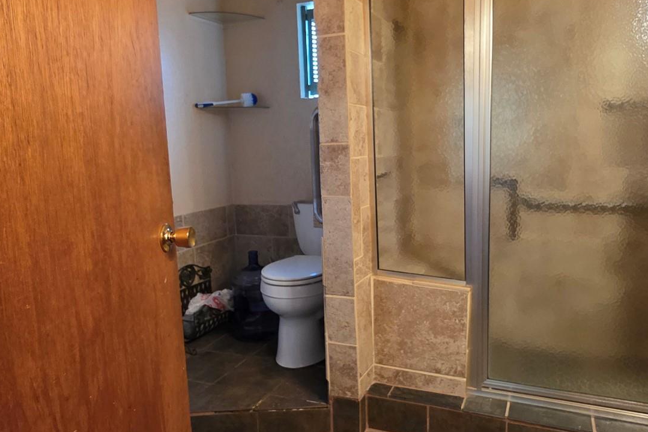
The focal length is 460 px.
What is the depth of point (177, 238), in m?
1.05
